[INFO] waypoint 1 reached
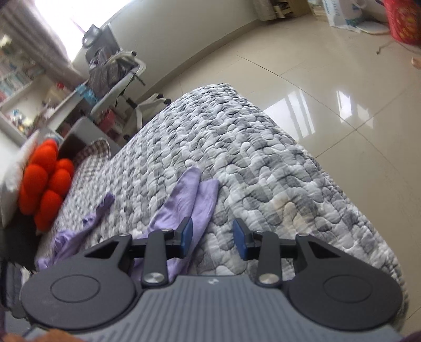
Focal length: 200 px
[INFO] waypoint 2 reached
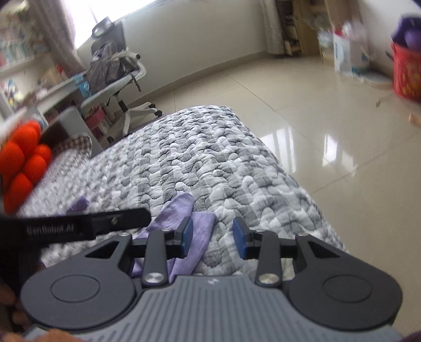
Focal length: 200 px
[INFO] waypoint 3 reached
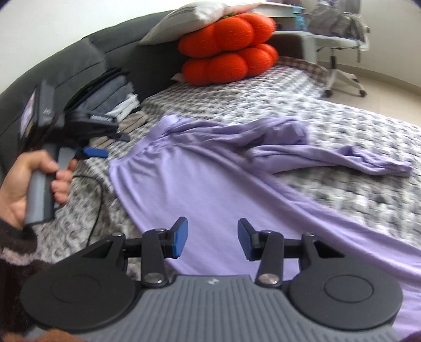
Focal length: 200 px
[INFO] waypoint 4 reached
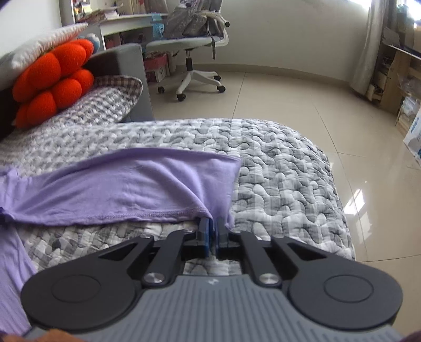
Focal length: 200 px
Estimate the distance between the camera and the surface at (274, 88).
Around 151 cm.
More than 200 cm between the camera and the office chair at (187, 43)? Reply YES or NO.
NO.
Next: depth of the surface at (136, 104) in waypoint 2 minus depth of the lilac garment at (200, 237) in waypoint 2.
Around 188 cm.
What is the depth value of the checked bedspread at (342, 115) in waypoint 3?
Around 30 cm.
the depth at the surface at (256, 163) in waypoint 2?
Around 23 cm.
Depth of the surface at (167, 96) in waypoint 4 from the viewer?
Around 145 cm.
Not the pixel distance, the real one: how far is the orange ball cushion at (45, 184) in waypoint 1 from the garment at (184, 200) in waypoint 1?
Around 78 cm.
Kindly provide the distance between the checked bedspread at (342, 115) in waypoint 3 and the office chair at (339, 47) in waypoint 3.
Around 115 cm.
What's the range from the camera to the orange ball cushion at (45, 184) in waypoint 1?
Around 60 cm.
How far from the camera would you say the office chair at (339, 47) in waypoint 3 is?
Around 90 cm.
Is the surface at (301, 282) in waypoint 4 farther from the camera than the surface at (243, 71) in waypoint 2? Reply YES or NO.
NO.
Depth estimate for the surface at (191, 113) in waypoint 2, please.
Around 39 cm.
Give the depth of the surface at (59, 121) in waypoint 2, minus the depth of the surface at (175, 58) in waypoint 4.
-117 cm.
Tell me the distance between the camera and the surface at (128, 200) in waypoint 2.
Around 24 cm.
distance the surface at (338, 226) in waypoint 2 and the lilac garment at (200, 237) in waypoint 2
Around 51 cm.
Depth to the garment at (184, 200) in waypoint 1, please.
Around 20 cm.
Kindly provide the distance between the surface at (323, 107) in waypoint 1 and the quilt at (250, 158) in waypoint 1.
Around 67 cm.
